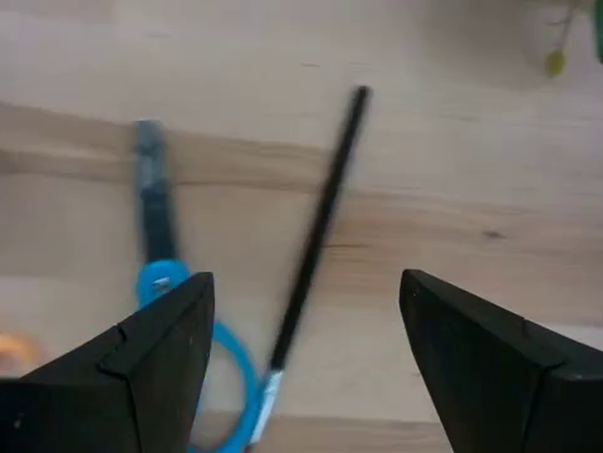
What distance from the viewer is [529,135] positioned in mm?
156

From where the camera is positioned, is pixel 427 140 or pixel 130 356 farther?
pixel 427 140

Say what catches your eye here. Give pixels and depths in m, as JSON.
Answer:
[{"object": "brush", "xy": [317, 239], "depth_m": 0.150}]

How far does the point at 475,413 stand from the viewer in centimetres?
7.7

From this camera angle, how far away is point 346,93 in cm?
14.6

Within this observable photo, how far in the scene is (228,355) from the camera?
15.0 centimetres

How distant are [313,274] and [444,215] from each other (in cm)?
5.4

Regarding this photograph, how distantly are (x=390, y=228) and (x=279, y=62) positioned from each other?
7.2cm

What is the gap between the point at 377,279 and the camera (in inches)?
6.12

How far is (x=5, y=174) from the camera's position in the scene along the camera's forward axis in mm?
134

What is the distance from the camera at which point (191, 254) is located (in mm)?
145

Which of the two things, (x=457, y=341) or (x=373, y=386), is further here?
(x=373, y=386)

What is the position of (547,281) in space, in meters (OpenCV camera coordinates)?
(0.095, 0.021, 0.164)

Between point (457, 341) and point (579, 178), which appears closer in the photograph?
point (457, 341)

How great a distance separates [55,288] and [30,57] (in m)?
0.080

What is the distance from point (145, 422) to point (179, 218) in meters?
0.090

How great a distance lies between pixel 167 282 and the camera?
0.138 metres

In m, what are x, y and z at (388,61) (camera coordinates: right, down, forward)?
(0.031, -0.059, 0.147)
